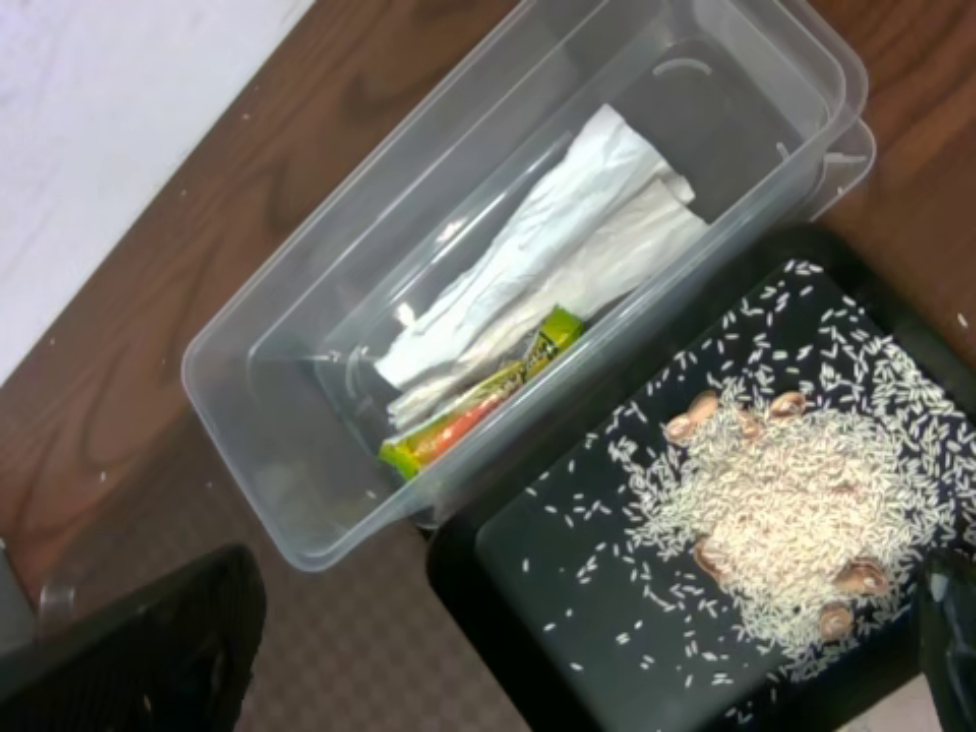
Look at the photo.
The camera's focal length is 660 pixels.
> To line the hand up with the black tray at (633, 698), how far left or right, and how far up or down? Tell me briefly.
Jog 1.1 inches to the right and 9.4 inches down.
> From this vantage point, how far off is the black tray? Tell me briefly.
Roughly 13.9 inches.
